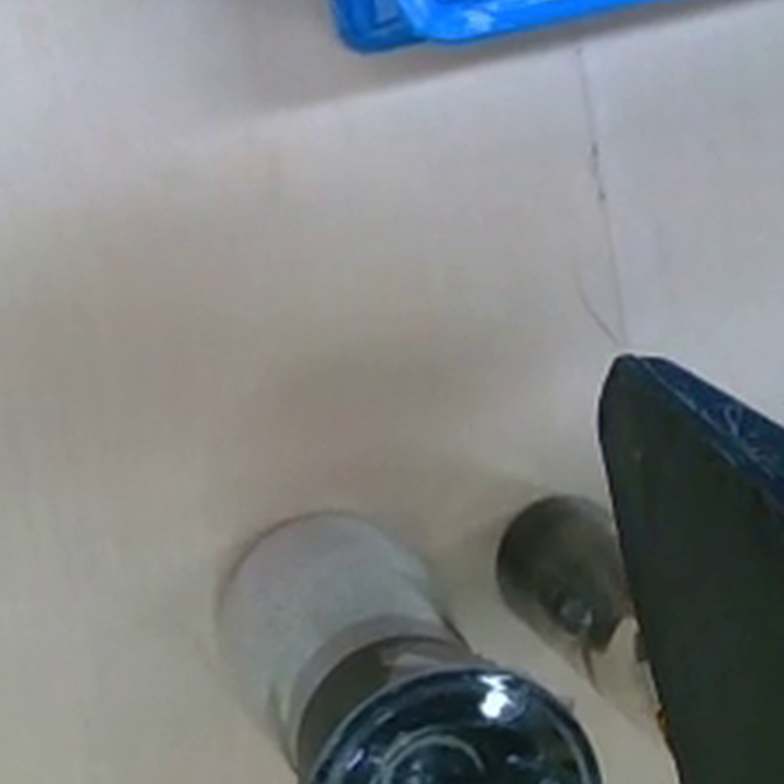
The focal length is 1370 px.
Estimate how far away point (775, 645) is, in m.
0.101
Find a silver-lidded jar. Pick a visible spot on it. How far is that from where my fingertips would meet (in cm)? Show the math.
Where the fingertips would meet: at (229, 383), depth ≈ 14.9 cm
Silver-lidded jar: at (449, 775), depth ≈ 26.9 cm
Ahead = object depth - fingertip depth = 26.9 - 14.9 = 12.0 cm
Right of the fingertips ≈ 3.9 cm
Down from the fingertips ≈ 9.0 cm
Distance = √(ahead² + right² + down²) = √(12.0² + 3.9² + 9.0²) = 15.5 cm
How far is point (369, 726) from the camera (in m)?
0.266
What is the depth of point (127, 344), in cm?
38.4
